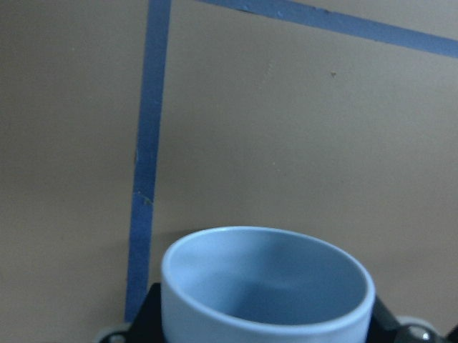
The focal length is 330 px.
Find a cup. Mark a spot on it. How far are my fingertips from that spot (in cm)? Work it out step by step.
Where the fingertips would meet: pixel (255, 292), depth ≈ 16.0 cm
Cup: pixel (240, 284), depth ≈ 15.0 cm
Ahead = object depth - fingertip depth = 15.0 - 16.0 = -1.0 cm
Right of the fingertips ≈ -0.7 cm
Down from the fingertips ≈ -0.7 cm
Straight-line distance = √(ahead² + right² + down²) = √((-1.0)² + (-0.7)² + (-0.7)²) = 1.4 cm
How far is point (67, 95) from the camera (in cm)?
14.5
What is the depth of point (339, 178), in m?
0.185
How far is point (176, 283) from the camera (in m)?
0.132
